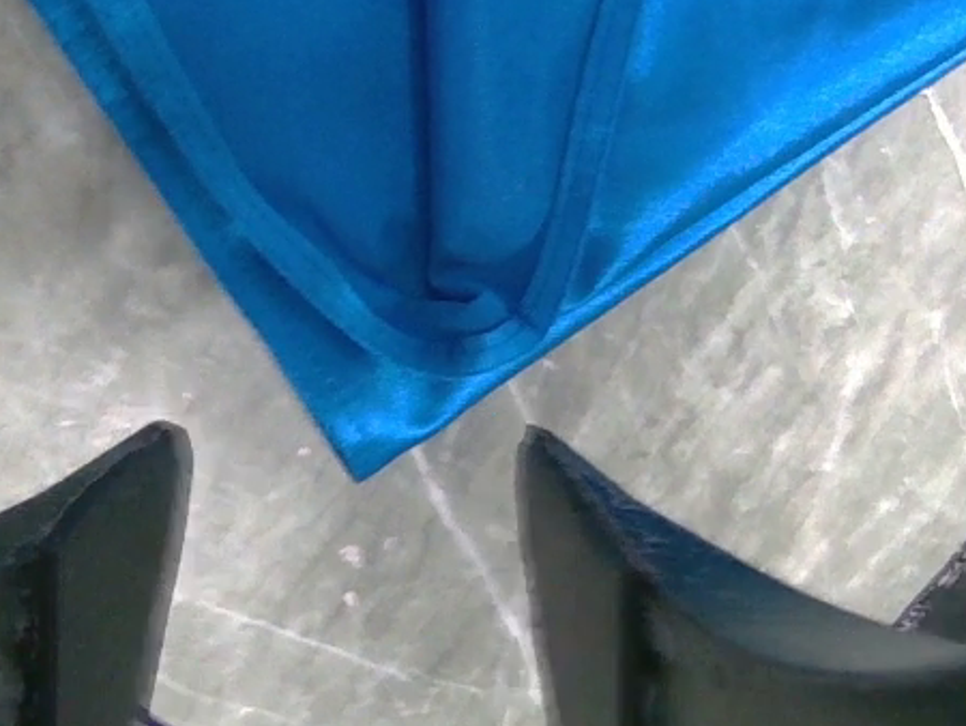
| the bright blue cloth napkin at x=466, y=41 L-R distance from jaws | right: 2.1 cm |
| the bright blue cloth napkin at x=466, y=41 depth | 18.6 cm |
